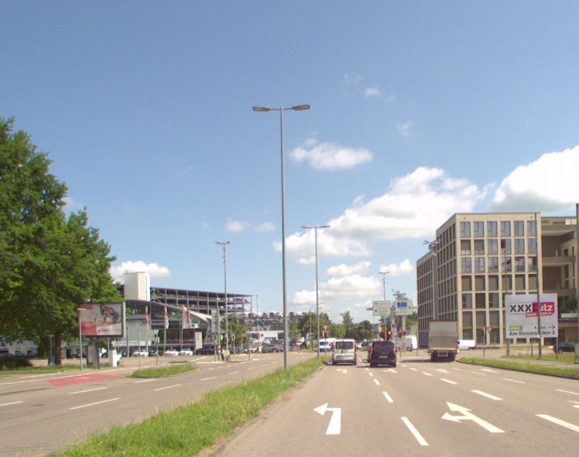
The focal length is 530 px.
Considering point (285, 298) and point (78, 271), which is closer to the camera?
point (285, 298)

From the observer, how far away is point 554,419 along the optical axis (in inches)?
374

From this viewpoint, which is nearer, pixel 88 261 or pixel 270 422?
pixel 270 422

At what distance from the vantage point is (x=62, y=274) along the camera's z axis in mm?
43995

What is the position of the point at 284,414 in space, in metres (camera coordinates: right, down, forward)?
(-0.12, 4.12, 11.38)

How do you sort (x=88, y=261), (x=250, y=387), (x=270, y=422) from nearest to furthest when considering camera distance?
(x=270, y=422) → (x=250, y=387) → (x=88, y=261)

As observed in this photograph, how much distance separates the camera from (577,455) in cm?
627

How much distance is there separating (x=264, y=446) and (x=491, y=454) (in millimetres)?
3358

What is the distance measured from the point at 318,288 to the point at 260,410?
37.1 meters

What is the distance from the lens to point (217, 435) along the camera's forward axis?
748 cm

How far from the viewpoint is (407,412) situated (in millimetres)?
11156

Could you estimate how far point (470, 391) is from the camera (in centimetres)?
1533

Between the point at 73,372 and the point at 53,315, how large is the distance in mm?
6857

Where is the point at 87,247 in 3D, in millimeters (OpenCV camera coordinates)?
(-18834, 2101, 52282)

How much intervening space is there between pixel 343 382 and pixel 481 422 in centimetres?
1141

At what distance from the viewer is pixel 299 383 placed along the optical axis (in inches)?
736

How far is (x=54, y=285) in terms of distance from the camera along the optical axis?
1850 inches

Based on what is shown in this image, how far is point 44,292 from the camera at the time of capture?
4268 cm

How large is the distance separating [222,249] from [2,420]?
176 feet

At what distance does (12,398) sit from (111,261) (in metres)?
35.8

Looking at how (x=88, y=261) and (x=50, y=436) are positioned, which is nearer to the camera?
(x=50, y=436)

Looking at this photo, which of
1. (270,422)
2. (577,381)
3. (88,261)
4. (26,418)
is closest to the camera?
(270,422)

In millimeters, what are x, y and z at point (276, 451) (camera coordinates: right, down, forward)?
(-187, 3172, 7244)
